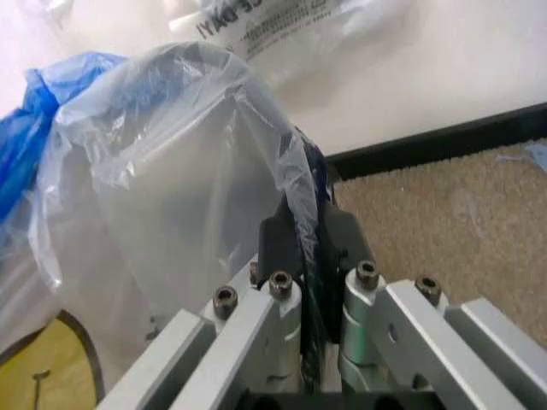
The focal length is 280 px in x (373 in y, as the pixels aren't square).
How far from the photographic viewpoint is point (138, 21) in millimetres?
419

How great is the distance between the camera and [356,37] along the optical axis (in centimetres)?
37.1

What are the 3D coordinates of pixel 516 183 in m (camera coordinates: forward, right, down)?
(0.411, 0.372, -0.029)

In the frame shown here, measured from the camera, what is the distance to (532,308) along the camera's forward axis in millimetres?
331

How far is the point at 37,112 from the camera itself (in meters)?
0.175

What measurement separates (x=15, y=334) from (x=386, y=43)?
444 millimetres

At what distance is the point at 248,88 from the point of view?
11.7 cm

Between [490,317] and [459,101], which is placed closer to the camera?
[490,317]

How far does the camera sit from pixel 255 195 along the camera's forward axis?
140 millimetres

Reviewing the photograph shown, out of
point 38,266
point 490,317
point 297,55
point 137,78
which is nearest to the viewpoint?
point 490,317

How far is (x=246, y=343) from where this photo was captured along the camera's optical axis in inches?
2.54

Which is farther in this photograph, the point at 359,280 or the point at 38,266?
the point at 38,266

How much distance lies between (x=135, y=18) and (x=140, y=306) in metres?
0.375

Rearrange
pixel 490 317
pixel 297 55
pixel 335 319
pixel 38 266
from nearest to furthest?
pixel 490 317 → pixel 335 319 → pixel 38 266 → pixel 297 55

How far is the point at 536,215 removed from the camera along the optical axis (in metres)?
0.379

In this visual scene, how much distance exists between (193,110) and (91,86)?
69mm

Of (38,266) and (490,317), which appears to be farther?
(38,266)

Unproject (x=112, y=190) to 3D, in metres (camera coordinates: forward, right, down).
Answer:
(0.149, -0.085, -0.007)

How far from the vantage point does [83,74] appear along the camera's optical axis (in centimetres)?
17.9

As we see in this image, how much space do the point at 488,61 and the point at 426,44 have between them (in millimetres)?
90

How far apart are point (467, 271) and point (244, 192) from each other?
382 mm

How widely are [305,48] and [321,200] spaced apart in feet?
1.014

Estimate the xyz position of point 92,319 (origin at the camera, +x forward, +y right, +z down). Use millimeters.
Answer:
(174, -112, 53)
